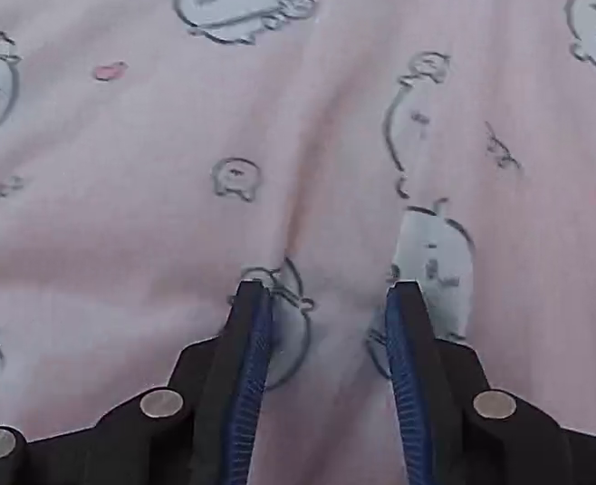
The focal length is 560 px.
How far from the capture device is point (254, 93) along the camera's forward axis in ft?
0.443

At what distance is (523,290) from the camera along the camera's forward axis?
4.63 inches

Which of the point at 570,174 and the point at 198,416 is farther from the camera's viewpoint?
the point at 570,174

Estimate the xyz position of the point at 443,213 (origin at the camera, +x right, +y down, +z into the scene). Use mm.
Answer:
(33, -6, 123)

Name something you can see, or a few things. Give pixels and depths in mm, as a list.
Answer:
- pink shirt (329, 38): 136 mm

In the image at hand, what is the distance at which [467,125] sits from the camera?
12.7 centimetres

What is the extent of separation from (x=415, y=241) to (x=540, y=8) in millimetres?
76

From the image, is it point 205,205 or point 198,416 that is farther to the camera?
point 205,205

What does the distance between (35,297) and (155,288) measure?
1.31 inches

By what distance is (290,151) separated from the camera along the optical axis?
0.130m

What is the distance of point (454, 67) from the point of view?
131 millimetres

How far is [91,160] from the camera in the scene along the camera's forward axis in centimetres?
13.5

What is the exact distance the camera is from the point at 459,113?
128mm

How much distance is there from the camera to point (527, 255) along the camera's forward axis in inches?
4.70

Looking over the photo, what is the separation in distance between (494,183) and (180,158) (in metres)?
0.075

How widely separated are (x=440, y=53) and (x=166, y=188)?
0.076 meters

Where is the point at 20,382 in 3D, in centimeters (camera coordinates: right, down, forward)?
(-7.0, 3.7, 12.7)

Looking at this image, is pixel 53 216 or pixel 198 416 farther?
pixel 53 216
